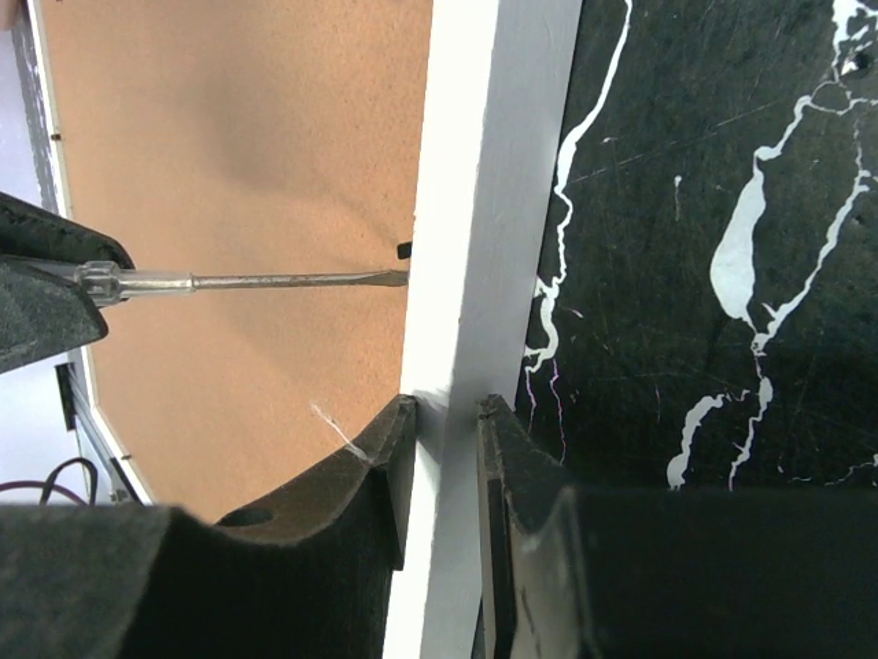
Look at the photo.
Along the direction of approach, how far does the screwdriver seen at 109,282 lie ahead of the tips?
Answer:
Approx. 1.1 centimetres.
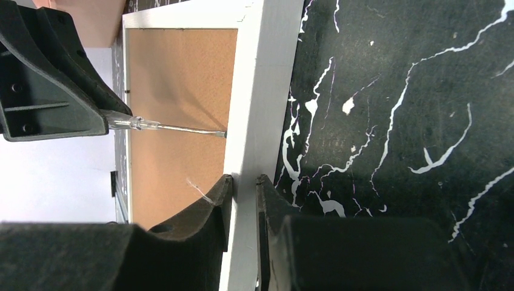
Along the direction of approach, how far does the screwdriver seen at 122,121 lie ahead of the tips?
Answer:
Approx. 5.5 centimetres.
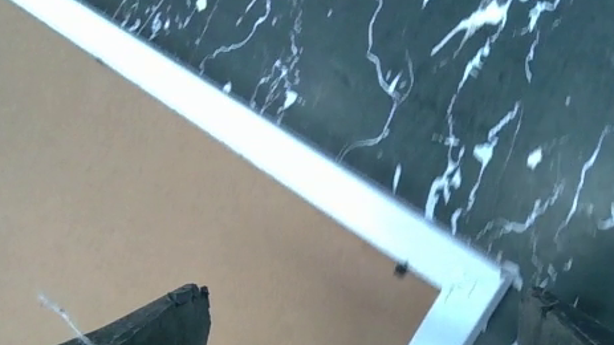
Along the direction of approach, how far does the white frame bar seen at 468,277 lie ahead of the tips?
Answer:
Approx. 4.3 centimetres.
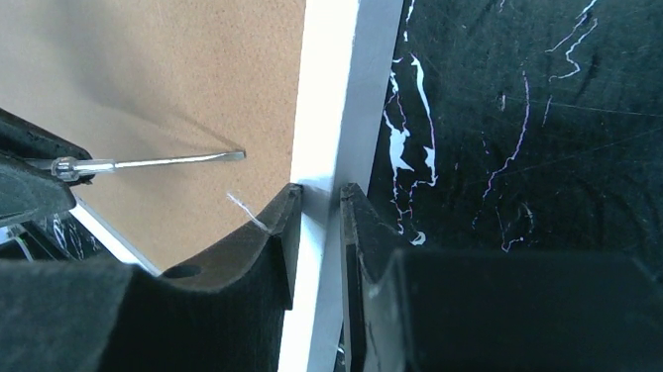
Along the direction of approach, how far does the screwdriver seen at 67,168 lie ahead of the tips?
Answer:
Approx. 2.0 centimetres.
